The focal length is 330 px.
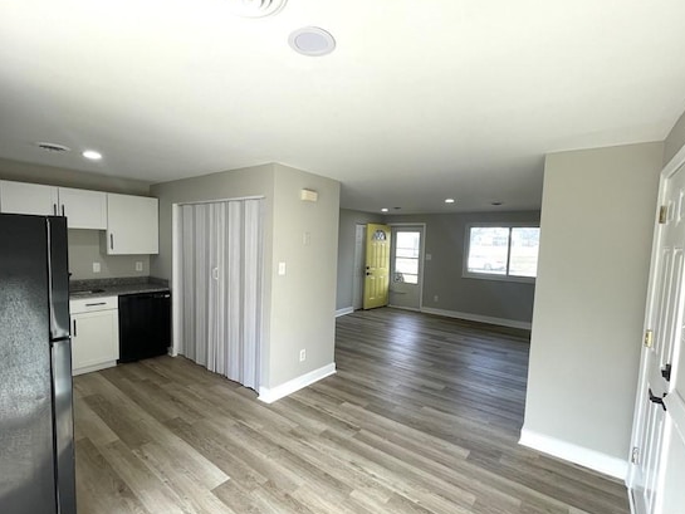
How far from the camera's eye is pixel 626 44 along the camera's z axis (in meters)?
1.22

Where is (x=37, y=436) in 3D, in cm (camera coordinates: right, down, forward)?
(-132, 78, 140)

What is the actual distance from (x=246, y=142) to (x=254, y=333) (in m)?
1.86

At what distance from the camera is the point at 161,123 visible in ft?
7.14

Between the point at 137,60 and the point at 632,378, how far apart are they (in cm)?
338

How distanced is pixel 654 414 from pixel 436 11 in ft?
7.35

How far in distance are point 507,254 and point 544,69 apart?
19.5 feet

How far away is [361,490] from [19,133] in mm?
3461

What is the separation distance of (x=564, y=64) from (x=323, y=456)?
8.71ft

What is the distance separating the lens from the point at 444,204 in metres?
5.95

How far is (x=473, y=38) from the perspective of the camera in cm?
121

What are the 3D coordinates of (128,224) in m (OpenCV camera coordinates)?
(-2.66, -0.40, 4.14)

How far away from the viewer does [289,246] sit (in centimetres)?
329

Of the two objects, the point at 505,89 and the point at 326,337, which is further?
the point at 326,337

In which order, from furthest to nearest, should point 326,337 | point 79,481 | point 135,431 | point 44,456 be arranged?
1. point 326,337
2. point 135,431
3. point 79,481
4. point 44,456

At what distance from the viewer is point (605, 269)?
2.31 m

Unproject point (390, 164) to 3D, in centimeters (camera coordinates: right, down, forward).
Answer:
(43, -84, 306)

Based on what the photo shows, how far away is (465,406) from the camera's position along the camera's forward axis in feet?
10.6

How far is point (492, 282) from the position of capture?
6.86 m

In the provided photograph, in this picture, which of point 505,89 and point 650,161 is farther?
point 650,161

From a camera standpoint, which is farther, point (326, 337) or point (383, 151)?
point (326, 337)

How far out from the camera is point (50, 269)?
1.40m

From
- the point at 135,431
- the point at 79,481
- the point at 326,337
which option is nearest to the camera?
the point at 79,481
